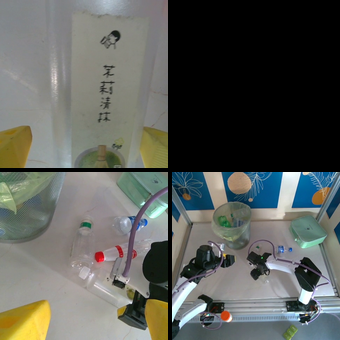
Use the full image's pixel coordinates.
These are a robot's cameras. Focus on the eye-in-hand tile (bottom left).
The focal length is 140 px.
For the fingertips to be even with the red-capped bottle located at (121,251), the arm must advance 12 inches.
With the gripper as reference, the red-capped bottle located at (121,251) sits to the right.
